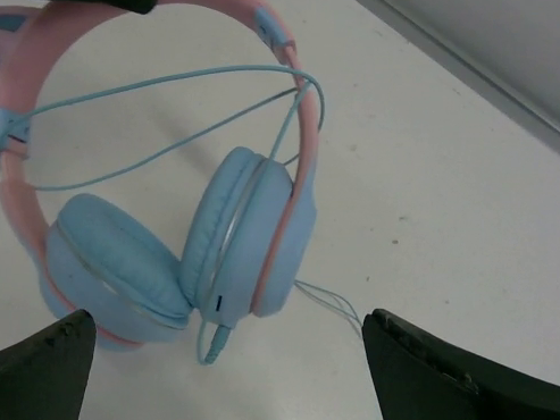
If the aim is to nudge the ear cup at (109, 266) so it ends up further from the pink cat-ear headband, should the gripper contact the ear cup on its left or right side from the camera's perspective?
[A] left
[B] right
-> A
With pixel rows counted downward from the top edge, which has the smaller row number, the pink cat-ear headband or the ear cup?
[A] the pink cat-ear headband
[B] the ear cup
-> A
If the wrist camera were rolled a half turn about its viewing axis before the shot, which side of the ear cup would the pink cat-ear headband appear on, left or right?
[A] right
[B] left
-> A
